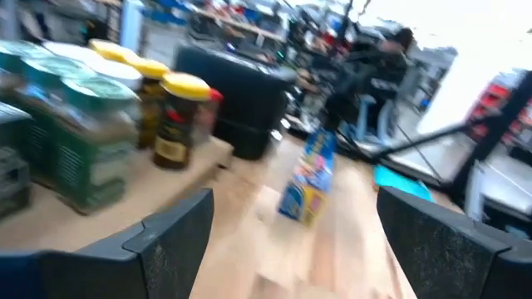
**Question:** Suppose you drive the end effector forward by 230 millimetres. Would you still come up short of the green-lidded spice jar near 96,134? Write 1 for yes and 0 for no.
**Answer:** 0

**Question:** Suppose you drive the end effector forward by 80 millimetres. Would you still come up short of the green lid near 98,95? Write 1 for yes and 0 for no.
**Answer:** 1

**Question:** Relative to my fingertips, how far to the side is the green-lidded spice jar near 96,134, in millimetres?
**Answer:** 144 left

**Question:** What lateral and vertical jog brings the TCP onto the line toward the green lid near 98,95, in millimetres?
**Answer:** 137 left; 27 up

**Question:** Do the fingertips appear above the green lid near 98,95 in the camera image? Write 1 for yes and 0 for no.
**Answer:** 0

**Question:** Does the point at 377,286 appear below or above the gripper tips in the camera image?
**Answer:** below

